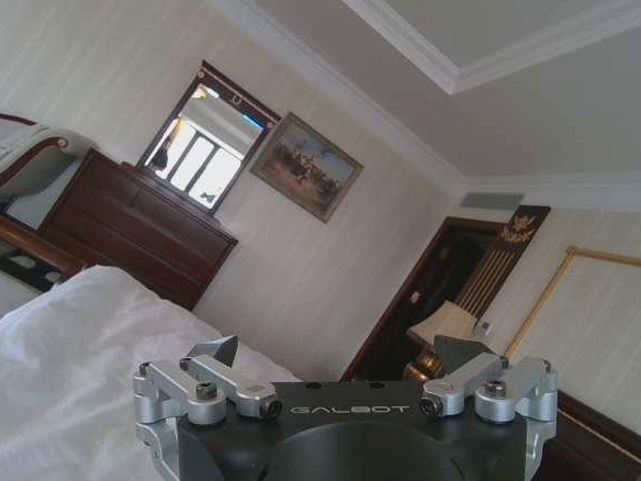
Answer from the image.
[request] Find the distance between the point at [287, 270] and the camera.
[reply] The depth is 371.0 centimeters.
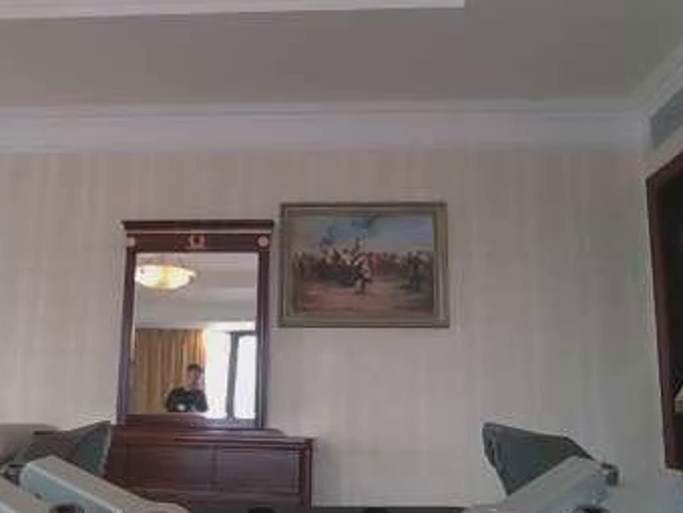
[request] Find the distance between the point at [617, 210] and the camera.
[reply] The depth is 380.9 centimeters.
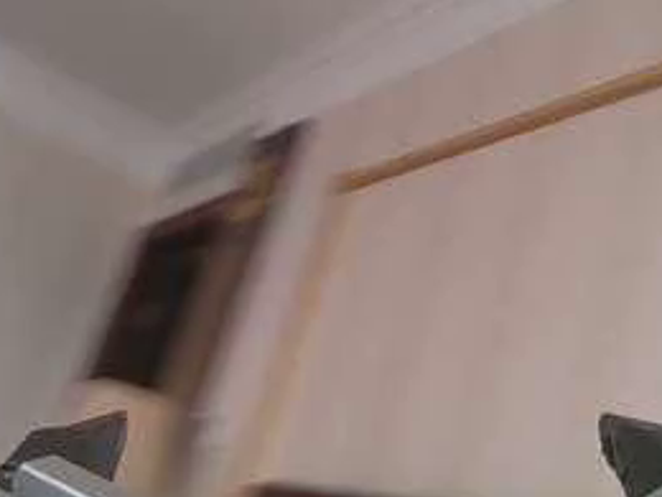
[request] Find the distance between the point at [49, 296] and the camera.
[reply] The depth is 338.2 centimeters.
